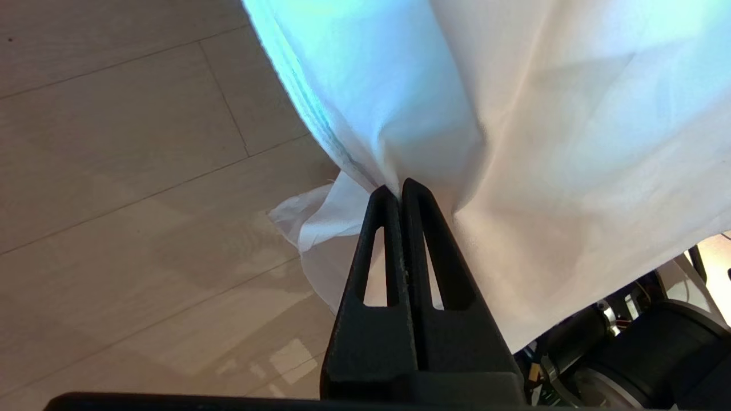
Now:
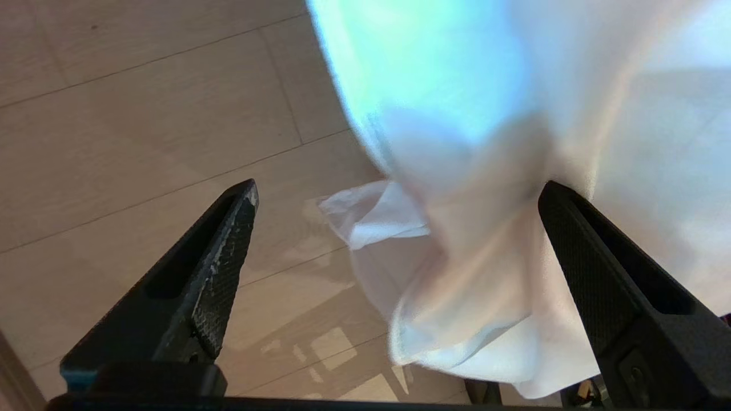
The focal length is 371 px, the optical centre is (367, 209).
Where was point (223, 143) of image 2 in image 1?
[163, 159]
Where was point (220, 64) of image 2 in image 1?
[156, 77]
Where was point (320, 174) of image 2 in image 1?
[268, 185]
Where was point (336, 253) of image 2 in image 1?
[290, 263]
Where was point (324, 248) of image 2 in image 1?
[278, 259]
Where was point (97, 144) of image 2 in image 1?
[19, 164]
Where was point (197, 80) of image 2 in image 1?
[133, 94]
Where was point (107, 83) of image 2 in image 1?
[28, 99]
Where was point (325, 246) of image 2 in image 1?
[279, 257]
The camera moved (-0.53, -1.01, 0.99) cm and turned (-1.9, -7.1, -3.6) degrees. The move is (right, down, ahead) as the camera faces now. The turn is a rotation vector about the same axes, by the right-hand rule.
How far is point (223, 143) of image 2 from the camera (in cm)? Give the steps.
Match in image 1: (163, 159)
Lens distortion: small
Corrected for the turn = (163, 159) rotated by (1.9, 7.1, 3.6) degrees = (222, 139)
Shift in y = 139 - 143 = -4 px, too small to triangulate
Estimated depth ≈ 64.9 cm
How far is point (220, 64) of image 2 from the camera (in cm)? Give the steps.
Match in image 1: (156, 77)
Lens distortion: small
Corrected for the turn = (156, 77) rotated by (1.9, 7.1, 3.6) degrees = (219, 60)
Shift in y = 60 - 64 = -4 px, too small to triangulate
Estimated depth ≈ 62.5 cm
